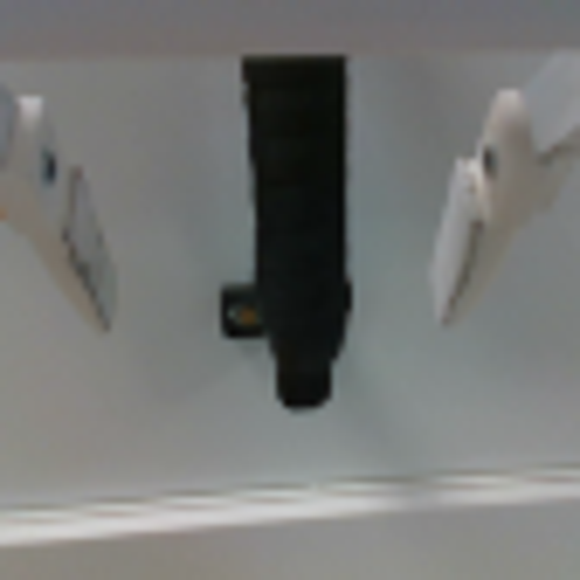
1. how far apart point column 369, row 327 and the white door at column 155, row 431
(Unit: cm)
The distance is about 10.8 cm.
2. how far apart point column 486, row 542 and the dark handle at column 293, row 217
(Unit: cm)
The distance is about 23.4 cm.
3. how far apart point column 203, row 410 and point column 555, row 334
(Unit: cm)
The distance is about 16.7 cm.
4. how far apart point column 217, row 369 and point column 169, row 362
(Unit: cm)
The distance is about 2.1 cm.
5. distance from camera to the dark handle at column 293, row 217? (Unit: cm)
It's roughly 21.5 cm from the lens.
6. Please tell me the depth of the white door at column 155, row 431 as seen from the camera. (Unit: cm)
That's 33.1 cm.
